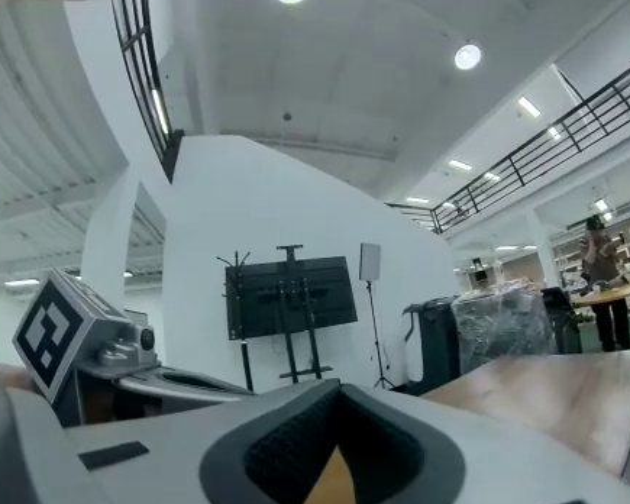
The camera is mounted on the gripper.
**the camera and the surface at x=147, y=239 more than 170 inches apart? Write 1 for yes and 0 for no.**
0

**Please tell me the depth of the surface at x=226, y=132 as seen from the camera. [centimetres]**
546.1

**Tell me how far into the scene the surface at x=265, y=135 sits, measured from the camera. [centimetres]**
574.3

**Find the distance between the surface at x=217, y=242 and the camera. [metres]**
2.328

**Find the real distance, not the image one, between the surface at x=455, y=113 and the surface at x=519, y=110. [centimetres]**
211.5

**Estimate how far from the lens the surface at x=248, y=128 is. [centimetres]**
544.1

